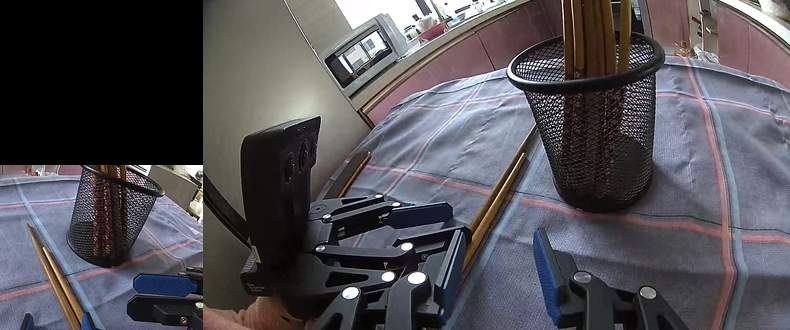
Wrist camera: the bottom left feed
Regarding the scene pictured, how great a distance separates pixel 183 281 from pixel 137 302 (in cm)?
5.9

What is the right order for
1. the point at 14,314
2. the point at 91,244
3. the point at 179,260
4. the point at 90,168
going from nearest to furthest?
1. the point at 14,314
2. the point at 90,168
3. the point at 91,244
4. the point at 179,260

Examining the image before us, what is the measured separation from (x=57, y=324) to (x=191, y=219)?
1.662 feet

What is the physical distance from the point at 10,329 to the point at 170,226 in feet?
1.128

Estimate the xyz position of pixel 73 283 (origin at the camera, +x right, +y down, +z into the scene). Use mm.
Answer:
(-26, 34, 155)

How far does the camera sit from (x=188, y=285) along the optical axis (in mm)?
134

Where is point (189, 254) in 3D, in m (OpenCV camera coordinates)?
(0.160, 0.006, 0.274)

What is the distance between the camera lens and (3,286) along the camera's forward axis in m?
0.124

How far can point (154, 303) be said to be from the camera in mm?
102

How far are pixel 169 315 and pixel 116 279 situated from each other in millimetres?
92

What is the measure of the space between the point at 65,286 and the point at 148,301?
75 mm

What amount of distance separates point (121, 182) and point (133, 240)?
0.250 ft

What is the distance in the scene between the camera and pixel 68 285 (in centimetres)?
15.1

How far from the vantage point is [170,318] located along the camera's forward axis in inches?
3.57

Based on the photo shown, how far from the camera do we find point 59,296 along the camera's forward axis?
135 millimetres

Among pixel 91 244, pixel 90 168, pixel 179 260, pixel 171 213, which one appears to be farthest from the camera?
pixel 171 213

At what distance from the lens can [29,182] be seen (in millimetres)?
279

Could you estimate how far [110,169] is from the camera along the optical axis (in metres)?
0.173

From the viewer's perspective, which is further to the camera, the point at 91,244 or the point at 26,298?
the point at 91,244

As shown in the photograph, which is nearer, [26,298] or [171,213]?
[26,298]

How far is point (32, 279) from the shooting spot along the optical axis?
0.141 m

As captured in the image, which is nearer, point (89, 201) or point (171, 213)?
point (89, 201)

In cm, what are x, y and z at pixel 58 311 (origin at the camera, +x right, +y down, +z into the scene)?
(-3.4, 5.3, 12.7)
